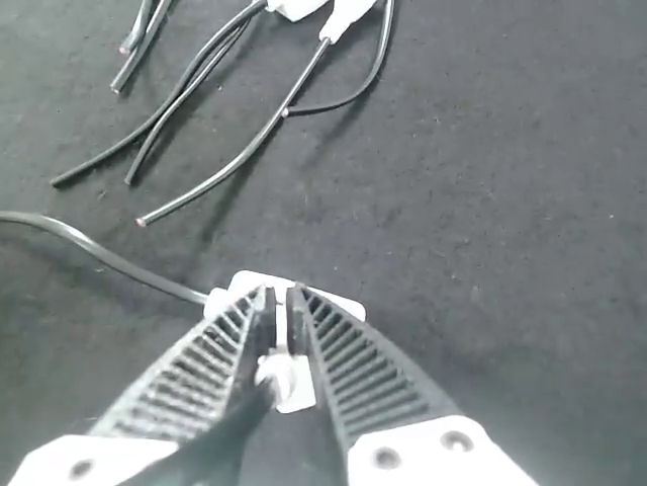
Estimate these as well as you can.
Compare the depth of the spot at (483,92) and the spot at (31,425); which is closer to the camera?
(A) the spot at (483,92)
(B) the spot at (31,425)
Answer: (B) the spot at (31,425)
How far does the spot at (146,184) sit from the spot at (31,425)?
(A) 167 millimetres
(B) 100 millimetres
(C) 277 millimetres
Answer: (B) 100 millimetres
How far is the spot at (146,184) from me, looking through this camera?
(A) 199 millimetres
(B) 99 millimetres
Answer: (A) 199 millimetres
